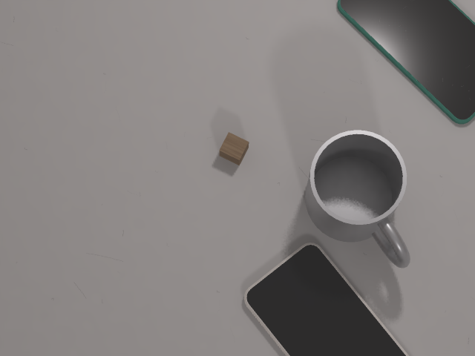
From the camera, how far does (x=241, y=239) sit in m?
1.091

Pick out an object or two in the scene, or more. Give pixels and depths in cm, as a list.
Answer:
- mug (358, 191): 109.4 cm

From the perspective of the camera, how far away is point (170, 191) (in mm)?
1099

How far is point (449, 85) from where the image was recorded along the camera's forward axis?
1.108 metres

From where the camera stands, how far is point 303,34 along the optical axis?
44.32 inches

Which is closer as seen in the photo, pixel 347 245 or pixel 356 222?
pixel 356 222

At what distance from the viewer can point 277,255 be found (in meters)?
1.088

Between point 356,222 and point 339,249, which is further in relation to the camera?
point 339,249

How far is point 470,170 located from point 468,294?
0.098 meters

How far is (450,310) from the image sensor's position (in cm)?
107.9

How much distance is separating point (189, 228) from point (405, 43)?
0.229 metres

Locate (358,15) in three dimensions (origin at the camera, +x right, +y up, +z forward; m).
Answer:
(0.097, 0.131, 1.120)

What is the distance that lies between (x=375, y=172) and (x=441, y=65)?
10.2cm

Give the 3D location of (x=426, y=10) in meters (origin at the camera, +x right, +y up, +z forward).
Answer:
(0.153, 0.135, 1.121)

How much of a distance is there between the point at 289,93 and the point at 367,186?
9.9 cm

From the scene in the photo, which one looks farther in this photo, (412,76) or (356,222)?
(412,76)

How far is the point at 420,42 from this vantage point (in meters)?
1.115

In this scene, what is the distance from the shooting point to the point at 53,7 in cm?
113.1
